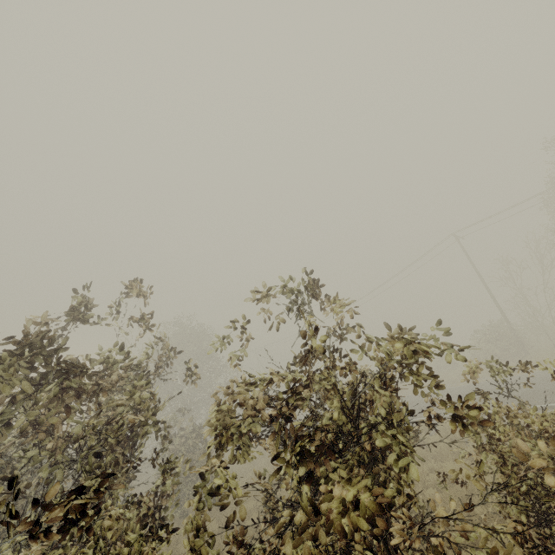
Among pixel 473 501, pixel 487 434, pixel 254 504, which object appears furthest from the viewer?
pixel 254 504

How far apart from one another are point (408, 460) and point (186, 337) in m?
28.1

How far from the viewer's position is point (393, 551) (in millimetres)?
2518

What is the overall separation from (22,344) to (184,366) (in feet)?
88.4

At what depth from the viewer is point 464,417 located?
2402mm

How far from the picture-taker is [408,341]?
2.24 m

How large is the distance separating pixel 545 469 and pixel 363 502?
1236 mm

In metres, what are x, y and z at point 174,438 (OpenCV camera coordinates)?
(-5.29, 8.27, 14.27)

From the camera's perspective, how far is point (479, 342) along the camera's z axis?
2436 cm

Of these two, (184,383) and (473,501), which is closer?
(473,501)

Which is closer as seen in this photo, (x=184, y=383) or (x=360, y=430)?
(x=360, y=430)

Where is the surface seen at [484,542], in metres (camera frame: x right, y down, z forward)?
(1.63, 2.09, 2.19)

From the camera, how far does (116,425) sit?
3.84 metres

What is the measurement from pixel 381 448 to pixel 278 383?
1.20m

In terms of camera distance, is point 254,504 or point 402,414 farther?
point 254,504

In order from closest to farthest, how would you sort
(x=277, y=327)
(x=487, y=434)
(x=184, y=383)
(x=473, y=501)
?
1. (x=277, y=327)
2. (x=487, y=434)
3. (x=473, y=501)
4. (x=184, y=383)

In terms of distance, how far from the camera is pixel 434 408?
17172mm

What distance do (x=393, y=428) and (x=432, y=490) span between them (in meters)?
8.85

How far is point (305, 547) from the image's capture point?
6.06 feet

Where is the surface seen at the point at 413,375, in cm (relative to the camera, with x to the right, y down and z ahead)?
(132, 95, 270)

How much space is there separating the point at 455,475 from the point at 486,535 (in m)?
0.56

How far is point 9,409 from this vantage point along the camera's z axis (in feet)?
12.5

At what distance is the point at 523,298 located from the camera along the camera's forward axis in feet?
76.4
